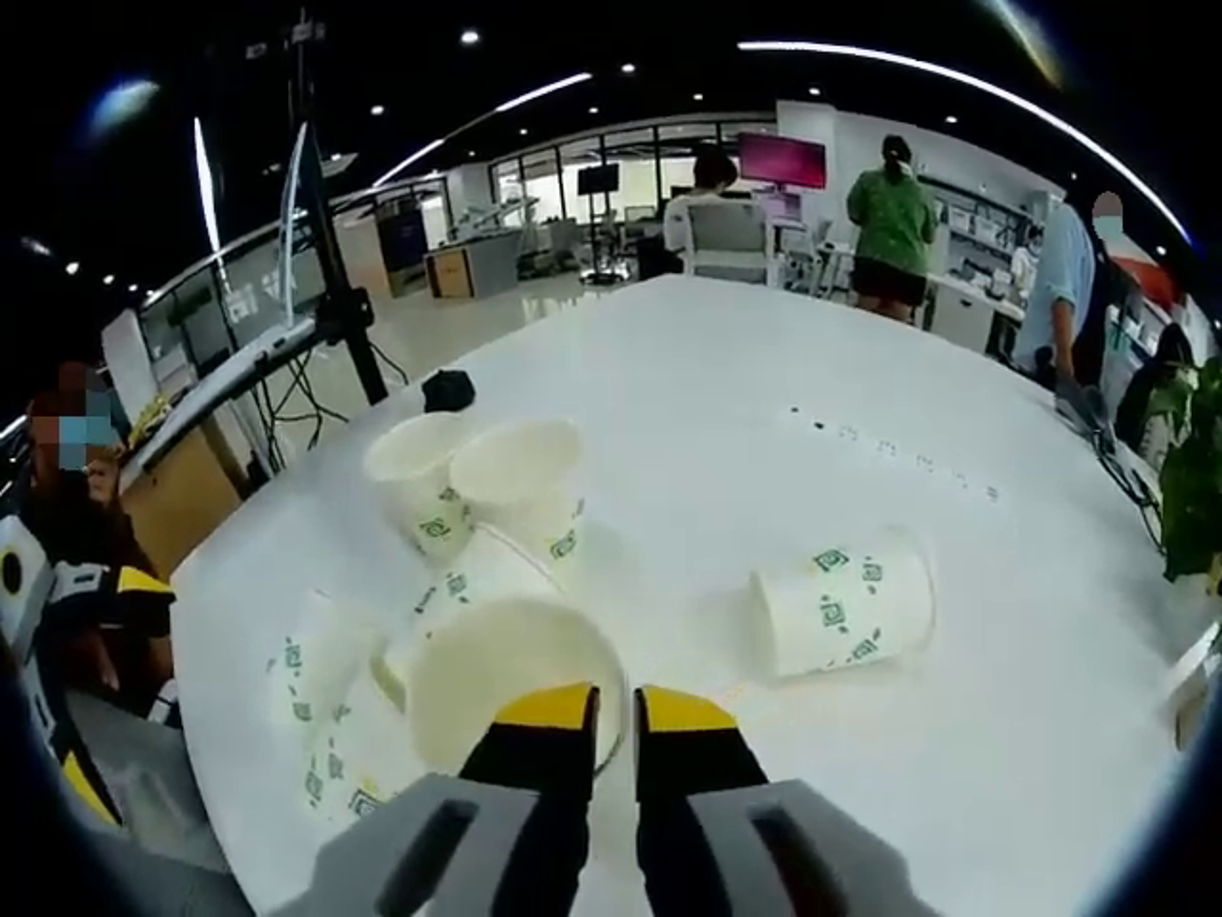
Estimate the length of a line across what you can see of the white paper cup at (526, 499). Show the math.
Physical span ≈ 5.8 cm
Endpoints: (464, 499), (581, 499)
Apparent span = 581 - 464 = 117 px
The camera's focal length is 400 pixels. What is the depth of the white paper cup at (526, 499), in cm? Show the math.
Distance from the camera = focal length × physical span / apparent span = 400 × 5.8 / 117 = 19.8 cm
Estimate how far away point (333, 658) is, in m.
0.15
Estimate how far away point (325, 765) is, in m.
0.10
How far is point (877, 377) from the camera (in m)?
0.44
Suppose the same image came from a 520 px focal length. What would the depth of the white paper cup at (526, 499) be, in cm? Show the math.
Distance from the camera = focal length × physical span / apparent span = 520 × 5.8 / 117 = 25.8 cm
